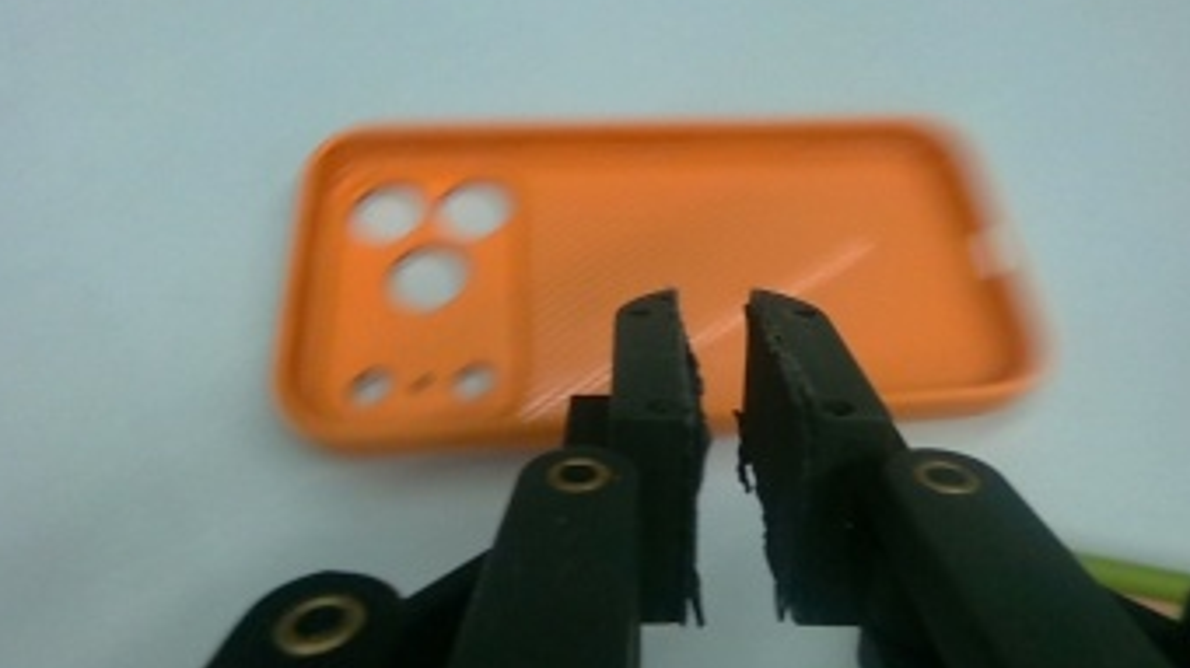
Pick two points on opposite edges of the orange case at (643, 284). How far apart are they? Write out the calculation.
True size ≈ 15.3 cm
Endpoints: (287, 289), (1015, 279)
Size in the image = √((1015 − 287)² + (289 − 279)²) = 728 px
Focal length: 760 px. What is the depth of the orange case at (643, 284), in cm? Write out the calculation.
Depth = focal length × true size / size in the image = 760 × 15.3 / 728 = 16.0 cm
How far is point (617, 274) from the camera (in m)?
0.162
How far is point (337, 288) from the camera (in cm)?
15.9
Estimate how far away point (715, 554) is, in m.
0.136
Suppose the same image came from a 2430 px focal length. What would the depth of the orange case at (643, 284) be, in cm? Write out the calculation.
Depth = focal length × true size / size in the image = 2430 × 15.3 / 728 = 51.1 cm
